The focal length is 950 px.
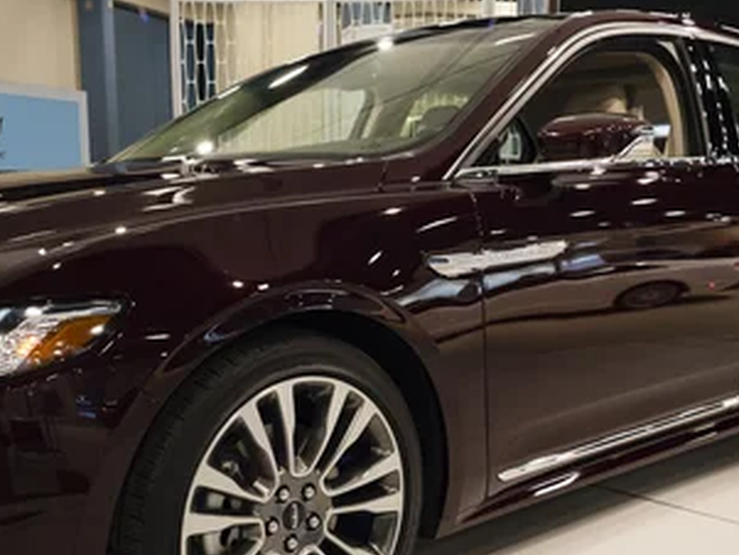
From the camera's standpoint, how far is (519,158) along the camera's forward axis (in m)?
2.11

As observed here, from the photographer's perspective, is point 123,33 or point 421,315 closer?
point 421,315

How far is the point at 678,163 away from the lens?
242 cm

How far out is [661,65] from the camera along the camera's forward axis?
2549 millimetres

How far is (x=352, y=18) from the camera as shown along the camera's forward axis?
7294mm

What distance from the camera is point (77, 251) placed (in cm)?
140

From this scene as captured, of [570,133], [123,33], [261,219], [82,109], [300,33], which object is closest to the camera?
[261,219]

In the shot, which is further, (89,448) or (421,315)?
(421,315)

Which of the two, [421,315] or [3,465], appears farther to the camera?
[421,315]

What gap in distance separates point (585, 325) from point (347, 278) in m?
0.67

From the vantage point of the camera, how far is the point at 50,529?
52.1 inches

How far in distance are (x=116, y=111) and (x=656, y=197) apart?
1483cm

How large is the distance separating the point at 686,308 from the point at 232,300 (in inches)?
51.1

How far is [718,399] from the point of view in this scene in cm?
255

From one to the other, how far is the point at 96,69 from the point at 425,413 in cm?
1499

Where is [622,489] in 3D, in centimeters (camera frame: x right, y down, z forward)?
(73, 62, 279)

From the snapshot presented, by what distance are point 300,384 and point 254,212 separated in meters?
0.30

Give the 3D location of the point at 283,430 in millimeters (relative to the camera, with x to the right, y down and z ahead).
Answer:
(-148, 263, 1600)

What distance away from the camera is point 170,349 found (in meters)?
1.41

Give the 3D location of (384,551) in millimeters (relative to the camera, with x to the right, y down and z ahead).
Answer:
(27, 518, 1765)

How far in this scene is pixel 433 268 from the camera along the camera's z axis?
5.90 feet

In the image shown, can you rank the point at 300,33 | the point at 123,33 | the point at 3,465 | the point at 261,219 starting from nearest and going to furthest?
the point at 3,465
the point at 261,219
the point at 300,33
the point at 123,33

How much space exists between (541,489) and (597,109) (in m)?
1.08
